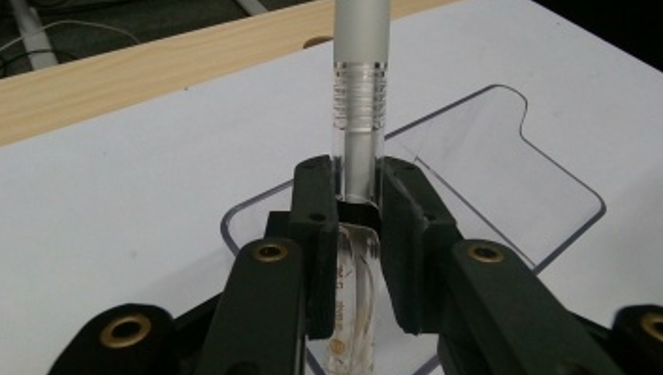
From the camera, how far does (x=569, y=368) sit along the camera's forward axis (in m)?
0.050

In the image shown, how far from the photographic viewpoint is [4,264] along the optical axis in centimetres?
19.2

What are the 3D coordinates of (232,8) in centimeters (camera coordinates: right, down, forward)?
(-37.7, -68.2, 154.9)

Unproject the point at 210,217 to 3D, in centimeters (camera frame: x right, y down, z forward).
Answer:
(-6.7, 1.7, 22.3)

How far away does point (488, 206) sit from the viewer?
0.618ft

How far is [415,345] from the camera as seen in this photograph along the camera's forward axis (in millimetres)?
193

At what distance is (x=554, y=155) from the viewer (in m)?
0.298

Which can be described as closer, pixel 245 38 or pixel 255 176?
pixel 255 176

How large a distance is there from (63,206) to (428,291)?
211 mm

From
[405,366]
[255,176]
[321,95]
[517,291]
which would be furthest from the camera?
[321,95]

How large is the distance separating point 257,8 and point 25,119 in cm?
136.4

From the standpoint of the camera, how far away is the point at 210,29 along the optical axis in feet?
1.227

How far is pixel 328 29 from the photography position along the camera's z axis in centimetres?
39.8

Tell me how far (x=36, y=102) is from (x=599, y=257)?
387 mm

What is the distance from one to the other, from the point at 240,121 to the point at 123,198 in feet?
0.291

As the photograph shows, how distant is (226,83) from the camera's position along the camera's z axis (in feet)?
0.971

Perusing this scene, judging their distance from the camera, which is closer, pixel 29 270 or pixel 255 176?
pixel 29 270

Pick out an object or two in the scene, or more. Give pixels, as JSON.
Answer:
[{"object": "clear pen", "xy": [360, 85]}]
